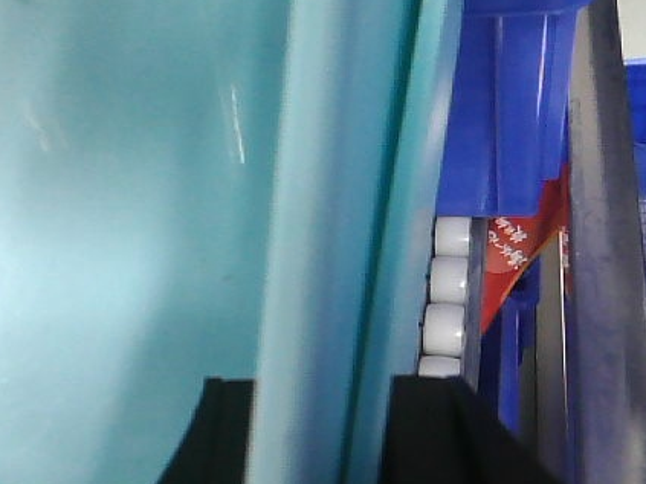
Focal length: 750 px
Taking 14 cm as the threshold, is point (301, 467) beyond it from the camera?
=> No.
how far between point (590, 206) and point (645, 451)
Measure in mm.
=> About 145 mm.
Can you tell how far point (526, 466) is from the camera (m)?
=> About 0.085 m.
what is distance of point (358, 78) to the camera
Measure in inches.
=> About 3.2 in.
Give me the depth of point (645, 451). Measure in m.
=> About 0.342 m.
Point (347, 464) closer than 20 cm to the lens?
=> Yes.
